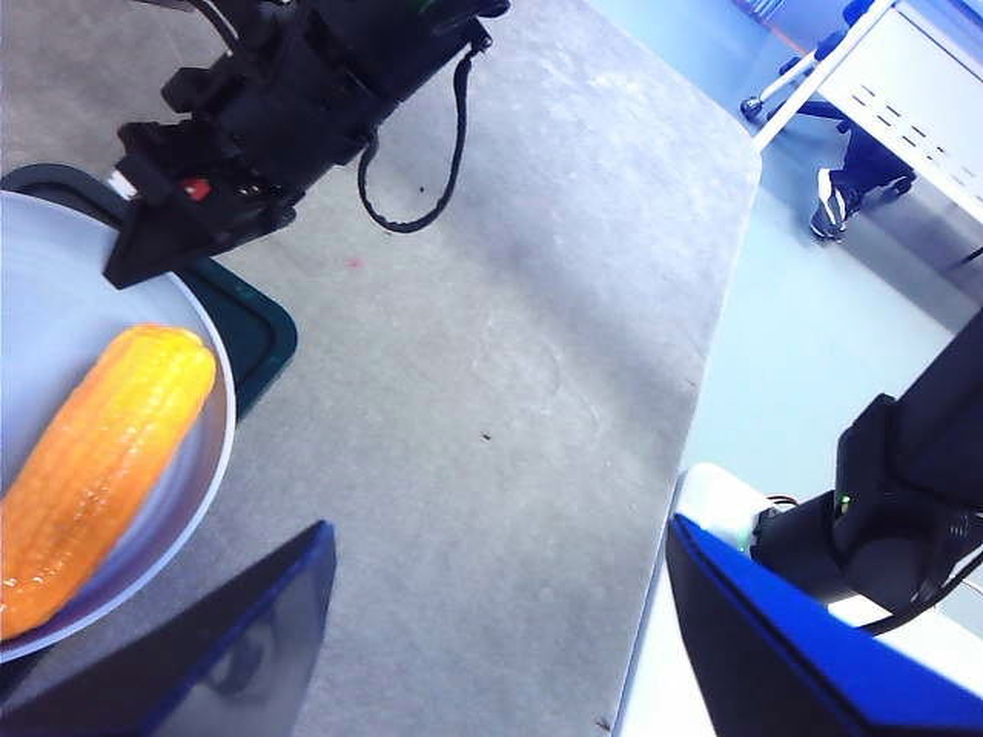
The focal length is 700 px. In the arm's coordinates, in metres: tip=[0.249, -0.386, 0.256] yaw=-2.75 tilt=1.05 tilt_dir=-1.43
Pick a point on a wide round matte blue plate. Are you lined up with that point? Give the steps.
Wide round matte blue plate: pixel (63, 310)
Spot straight below the gripper: below the image
Error right in the image ≈ -0.141 m
Error up in the image ≈ 0.172 m
Image right, in the arm's axes = (cos(yaw), sin(yaw)) = (cos(-2.75), sin(-2.75)) = (-0.924, -0.382)
Image up, in the arm's axes = (-sin(yaw), cos(yaw)) = (0.382, -0.924)
Move = error right × image right + error up × image up = -0.141 × (-0.924, -0.382) + 0.172 × (0.382, -0.924) = (0.196, -0.105) m
New position = tip + move = (0.249, -0.386) + (0.196, -0.105) = (0.445, -0.491) m
Distance to move = √(0.196² + (-0.105)²) = 0.222 m
Lined up (within 0.02 m)? 0.222 ≥ 0.02, so no
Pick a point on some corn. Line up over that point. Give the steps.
Corn: pixel (108, 446)
Spot straight below the gripper: below the image
Error right in the image ≈ -0.097 m
Error up in the image ≈ 0.092 m
Image right, in the arm's axes = (cos(yaw), sin(yaw)) = (cos(-2.75), sin(-2.75)) = (-0.924, -0.382)
Image up, in the arm's axes = (-sin(yaw), cos(yaw)) = (0.382, -0.924)
Move = error right × image right + error up × image up = -0.097 × (-0.924, -0.382) + 0.092 × (0.382, -0.924) = (0.125, -0.048) m
New position = tip + move = (0.249, -0.386) + (0.125, -0.048) = (0.374, -0.434) m
Distance to move = √(0.125² + (-0.048)²) = 0.134 m
Lined up to begin with (within 0.02 m)? 0.134 ≥ 0.02, so no
